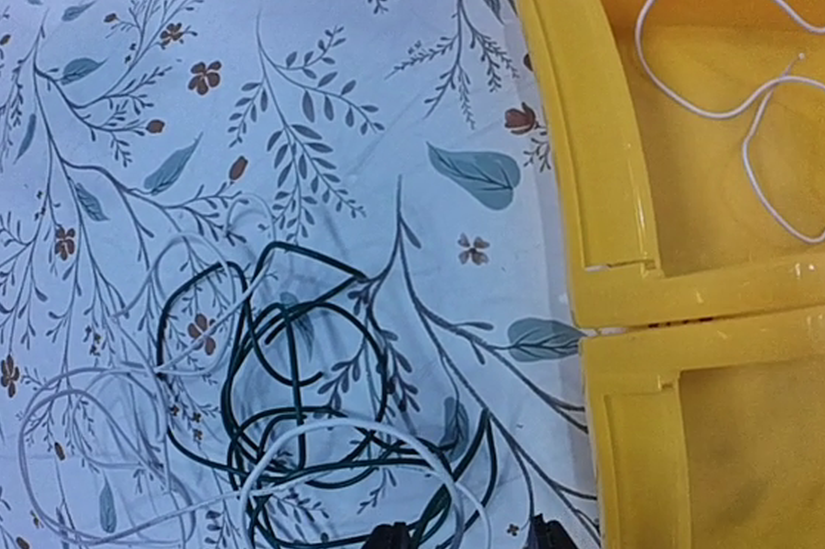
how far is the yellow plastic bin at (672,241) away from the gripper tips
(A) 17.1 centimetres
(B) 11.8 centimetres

(B) 11.8 centimetres

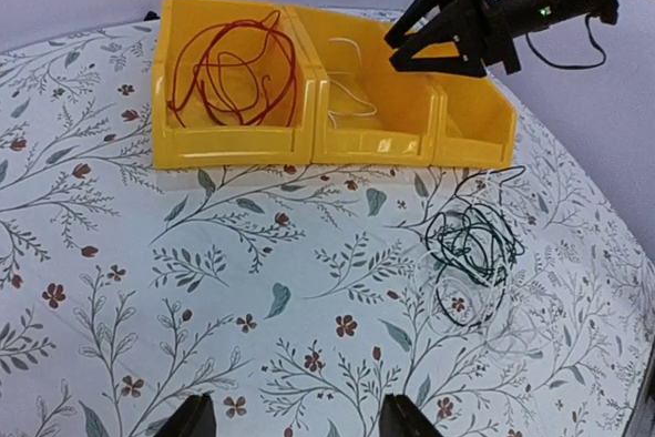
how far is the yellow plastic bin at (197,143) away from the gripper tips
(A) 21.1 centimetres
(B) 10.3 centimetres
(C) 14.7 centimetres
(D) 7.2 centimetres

(A) 21.1 centimetres

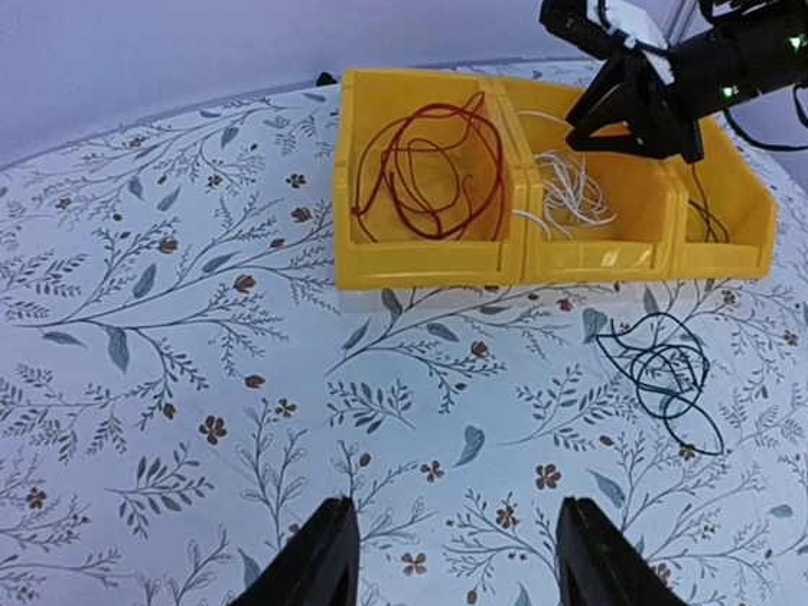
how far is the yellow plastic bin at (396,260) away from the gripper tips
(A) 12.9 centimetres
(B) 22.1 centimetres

(B) 22.1 centimetres

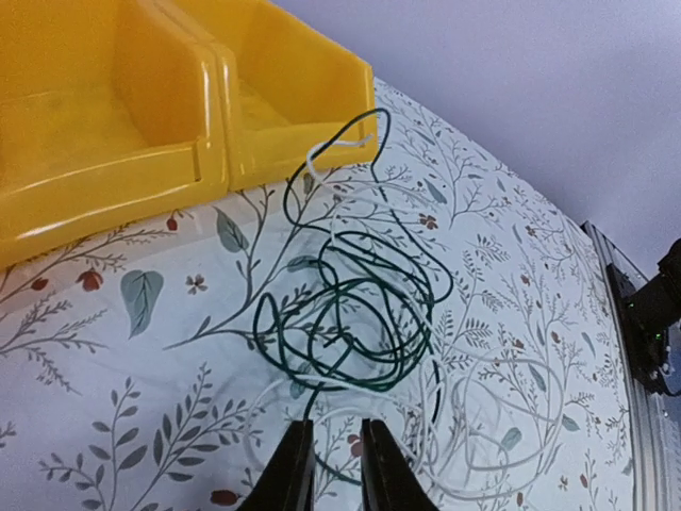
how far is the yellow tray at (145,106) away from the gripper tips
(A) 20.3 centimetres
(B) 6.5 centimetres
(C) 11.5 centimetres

(A) 20.3 centimetres

